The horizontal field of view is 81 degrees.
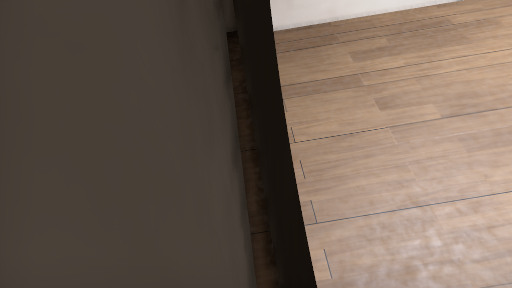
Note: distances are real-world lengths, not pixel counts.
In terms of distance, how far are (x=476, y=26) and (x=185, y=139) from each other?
109.74 inches

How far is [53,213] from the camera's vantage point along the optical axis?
0.140 metres

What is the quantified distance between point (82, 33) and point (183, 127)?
242mm

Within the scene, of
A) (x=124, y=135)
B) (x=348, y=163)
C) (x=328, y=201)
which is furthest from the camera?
(x=348, y=163)

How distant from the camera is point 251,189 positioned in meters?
1.651

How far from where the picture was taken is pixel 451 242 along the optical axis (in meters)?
1.376

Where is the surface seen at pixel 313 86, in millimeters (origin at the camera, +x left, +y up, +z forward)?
(-401, 401, 2110)

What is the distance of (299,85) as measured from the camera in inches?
83.90

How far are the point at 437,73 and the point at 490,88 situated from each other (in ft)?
1.042

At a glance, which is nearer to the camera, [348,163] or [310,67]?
[348,163]

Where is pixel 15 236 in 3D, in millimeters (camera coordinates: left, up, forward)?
(93, -36, 117)

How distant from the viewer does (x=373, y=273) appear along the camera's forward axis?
132.8 cm

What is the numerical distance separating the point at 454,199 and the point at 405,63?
3.550 ft

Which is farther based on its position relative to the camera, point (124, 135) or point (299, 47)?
point (299, 47)

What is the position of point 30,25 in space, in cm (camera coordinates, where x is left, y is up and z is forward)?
(10.8, 5.7, 14.5)

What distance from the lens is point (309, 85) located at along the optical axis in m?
2.121

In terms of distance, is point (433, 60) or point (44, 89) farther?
point (433, 60)

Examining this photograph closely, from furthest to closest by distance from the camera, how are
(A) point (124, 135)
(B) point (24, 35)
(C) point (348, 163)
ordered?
(C) point (348, 163), (A) point (124, 135), (B) point (24, 35)

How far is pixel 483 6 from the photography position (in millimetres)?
2503

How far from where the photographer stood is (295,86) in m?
2.129

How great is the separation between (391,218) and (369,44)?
4.739 feet

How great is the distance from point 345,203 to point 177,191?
4.395 feet

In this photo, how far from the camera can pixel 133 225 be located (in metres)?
0.221
